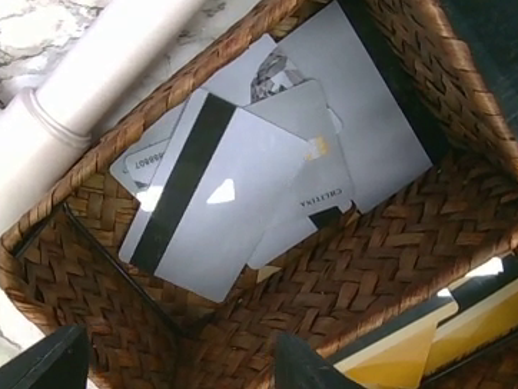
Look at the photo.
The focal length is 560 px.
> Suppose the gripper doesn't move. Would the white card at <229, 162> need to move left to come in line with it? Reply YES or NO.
YES
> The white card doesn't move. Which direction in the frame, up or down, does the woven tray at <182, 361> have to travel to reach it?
up
